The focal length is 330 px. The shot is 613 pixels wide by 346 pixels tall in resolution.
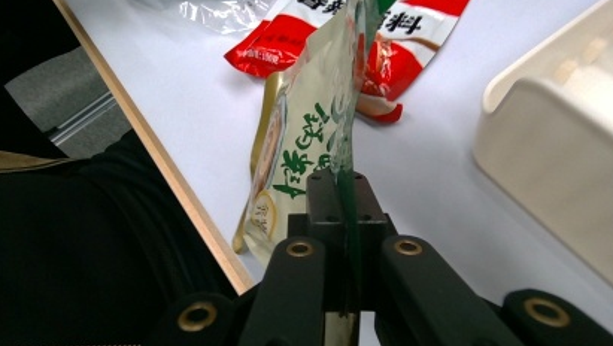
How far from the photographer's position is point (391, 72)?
0.740 feet

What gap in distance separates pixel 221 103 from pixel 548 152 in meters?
0.224

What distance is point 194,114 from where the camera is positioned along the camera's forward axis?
27.1cm

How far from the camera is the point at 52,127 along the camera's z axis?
4.182 ft

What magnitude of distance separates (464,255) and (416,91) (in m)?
0.118

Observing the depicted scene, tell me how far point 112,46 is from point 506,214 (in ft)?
1.247

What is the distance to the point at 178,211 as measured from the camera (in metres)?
0.299

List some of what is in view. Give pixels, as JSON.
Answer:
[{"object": "packet", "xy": [312, 142]}]

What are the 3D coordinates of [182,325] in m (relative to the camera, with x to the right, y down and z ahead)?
(-0.020, 0.025, 0.053)

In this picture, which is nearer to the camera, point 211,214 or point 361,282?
point 361,282

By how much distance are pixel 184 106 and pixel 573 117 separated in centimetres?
26.0

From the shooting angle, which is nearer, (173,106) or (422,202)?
(422,202)

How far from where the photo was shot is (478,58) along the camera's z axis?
0.235m

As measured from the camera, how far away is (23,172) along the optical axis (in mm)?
308

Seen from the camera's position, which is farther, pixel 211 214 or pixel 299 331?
pixel 211 214

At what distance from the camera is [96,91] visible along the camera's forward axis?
1.311m

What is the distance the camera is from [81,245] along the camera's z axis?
24.6cm

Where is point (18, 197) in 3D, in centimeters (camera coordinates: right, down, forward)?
(-23.3, 2.0, 26.1)
